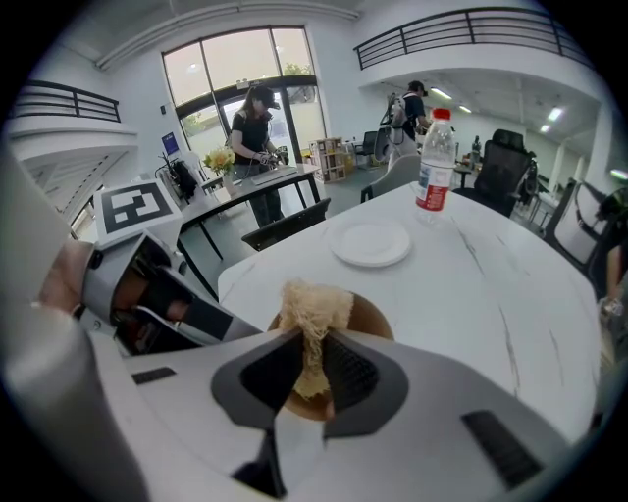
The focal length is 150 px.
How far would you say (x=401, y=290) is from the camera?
0.186m

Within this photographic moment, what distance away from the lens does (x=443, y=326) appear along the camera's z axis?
13.6 centimetres

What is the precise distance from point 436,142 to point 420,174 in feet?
0.223

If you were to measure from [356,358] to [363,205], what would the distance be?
0.373 metres

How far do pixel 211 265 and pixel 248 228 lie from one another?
811mm

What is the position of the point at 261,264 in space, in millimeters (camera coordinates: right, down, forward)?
(-106, 19, 281)

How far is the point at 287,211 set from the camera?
2.390 meters

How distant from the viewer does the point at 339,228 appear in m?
0.303

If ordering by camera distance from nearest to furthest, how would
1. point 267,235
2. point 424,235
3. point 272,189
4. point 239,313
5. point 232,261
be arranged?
point 239,313
point 424,235
point 267,235
point 272,189
point 232,261

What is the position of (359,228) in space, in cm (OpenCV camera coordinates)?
(9.3, -5.4, 30.2)

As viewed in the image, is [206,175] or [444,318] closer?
[444,318]

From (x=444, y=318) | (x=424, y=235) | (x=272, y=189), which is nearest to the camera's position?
(x=444, y=318)

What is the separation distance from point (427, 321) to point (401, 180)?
91.8cm

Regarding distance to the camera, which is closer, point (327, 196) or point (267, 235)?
point (267, 235)

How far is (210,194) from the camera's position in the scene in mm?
1120

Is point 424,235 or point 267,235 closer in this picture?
point 424,235

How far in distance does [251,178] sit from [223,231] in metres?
1.746

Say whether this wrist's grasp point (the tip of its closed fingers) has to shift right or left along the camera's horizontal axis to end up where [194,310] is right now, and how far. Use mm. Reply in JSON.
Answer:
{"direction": "left", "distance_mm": 75}

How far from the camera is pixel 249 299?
22.5cm

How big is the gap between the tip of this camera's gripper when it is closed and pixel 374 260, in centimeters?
16.0

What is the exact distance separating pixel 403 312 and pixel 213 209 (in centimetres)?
96.1

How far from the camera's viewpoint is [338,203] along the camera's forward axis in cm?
220.8

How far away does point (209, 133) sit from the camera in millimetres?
2426

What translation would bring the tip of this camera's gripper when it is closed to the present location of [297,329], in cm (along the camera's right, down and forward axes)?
(-0.4, -0.5, -1.9)

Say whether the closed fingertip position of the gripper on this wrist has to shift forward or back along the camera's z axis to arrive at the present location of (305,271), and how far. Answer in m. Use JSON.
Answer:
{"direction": "forward", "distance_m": 0.141}

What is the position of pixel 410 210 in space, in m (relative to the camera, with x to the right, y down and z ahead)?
(0.237, -0.111, 0.324)

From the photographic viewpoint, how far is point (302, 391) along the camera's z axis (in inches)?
3.63
